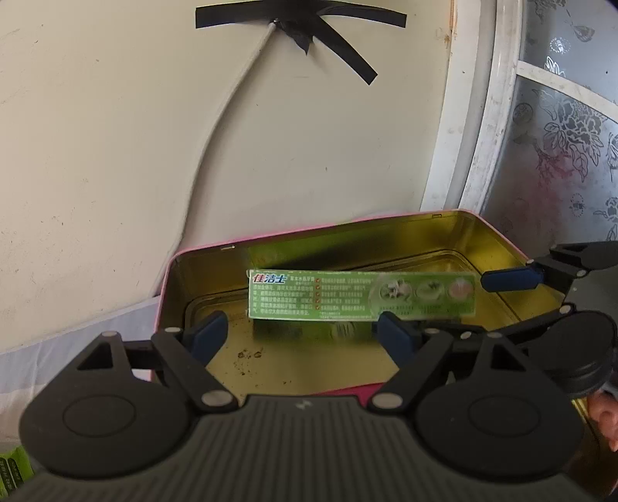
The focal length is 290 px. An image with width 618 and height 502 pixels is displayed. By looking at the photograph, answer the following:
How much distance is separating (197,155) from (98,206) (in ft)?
0.317

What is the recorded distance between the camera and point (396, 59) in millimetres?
264

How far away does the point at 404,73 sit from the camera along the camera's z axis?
0.281 metres

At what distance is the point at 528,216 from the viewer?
1.086 ft

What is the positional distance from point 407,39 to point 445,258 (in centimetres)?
26.1

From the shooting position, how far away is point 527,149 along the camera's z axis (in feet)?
0.971

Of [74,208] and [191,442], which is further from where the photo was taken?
[74,208]

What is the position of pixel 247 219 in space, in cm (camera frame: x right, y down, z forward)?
(-5.5, -2.9, 28.6)

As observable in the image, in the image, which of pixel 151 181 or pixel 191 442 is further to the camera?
pixel 151 181

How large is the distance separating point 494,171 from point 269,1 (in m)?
0.383

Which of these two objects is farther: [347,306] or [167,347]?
[347,306]

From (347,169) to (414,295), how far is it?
0.168 metres

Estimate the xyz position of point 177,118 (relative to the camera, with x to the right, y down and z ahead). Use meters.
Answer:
(-0.097, -0.102, 0.195)

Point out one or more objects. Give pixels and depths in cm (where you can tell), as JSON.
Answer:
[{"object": "pink biscuit tin", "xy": [201, 251], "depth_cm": 22.0}, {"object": "long green toothpaste box", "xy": [361, 295], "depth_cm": 22.1}, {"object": "taped cable", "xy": [230, 96]}]

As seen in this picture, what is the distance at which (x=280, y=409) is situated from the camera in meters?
0.056

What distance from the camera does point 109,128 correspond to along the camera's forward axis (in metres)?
0.168

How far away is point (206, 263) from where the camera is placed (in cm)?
22.8

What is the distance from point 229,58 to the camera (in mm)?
187
